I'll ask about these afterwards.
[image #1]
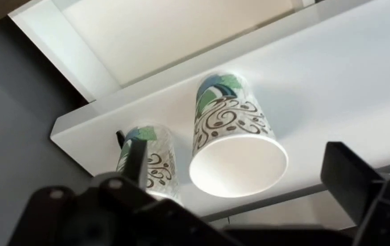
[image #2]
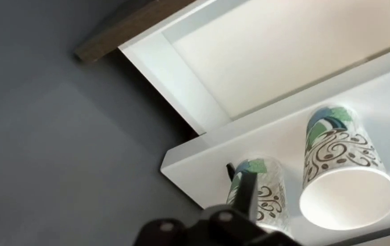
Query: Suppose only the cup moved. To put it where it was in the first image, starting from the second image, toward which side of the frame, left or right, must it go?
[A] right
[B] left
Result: B
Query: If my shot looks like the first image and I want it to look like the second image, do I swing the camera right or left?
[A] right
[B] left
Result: B
